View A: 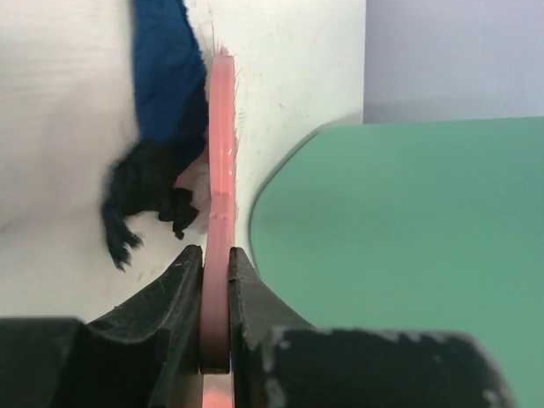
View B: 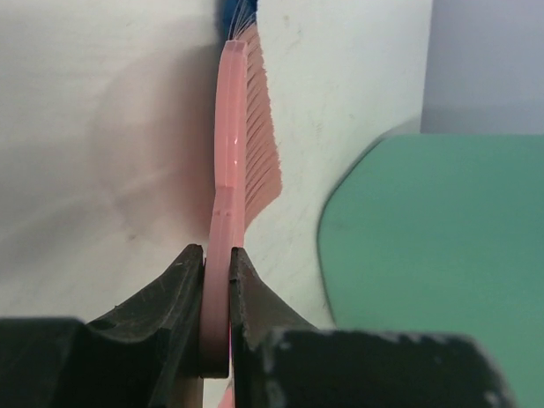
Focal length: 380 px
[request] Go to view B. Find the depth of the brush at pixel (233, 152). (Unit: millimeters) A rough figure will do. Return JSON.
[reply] {"result_mm": 148}
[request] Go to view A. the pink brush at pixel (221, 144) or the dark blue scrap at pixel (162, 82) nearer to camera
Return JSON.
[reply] {"result": "pink brush"}
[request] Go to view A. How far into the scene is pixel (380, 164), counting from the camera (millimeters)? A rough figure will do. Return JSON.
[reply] {"result_mm": 287}
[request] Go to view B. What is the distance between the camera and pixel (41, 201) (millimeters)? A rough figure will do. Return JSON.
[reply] {"result_mm": 146}
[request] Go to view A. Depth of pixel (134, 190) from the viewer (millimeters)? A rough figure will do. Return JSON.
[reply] {"result_mm": 208}
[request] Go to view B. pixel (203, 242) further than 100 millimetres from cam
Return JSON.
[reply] {"result": true}
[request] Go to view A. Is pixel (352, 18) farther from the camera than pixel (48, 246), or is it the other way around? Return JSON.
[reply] {"result": "pixel (352, 18)"}
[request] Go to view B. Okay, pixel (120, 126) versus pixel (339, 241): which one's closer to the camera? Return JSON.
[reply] {"result": "pixel (120, 126)"}
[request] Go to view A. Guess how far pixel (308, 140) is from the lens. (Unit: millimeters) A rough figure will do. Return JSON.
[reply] {"result_mm": 369}
